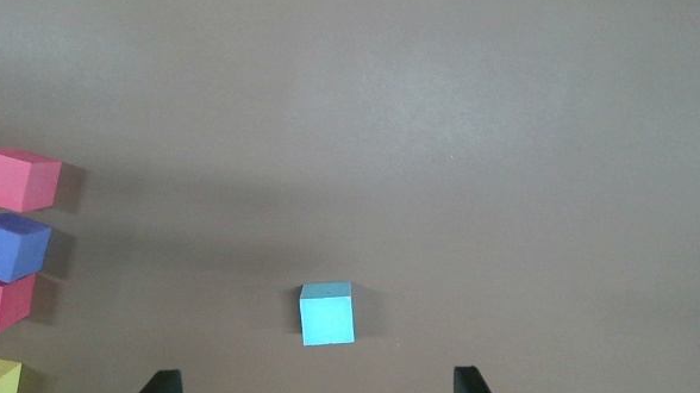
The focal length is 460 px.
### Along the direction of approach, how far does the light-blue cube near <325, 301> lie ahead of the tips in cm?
about 37.0 centimeters

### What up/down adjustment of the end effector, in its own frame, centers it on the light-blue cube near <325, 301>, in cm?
9.7 centimeters down

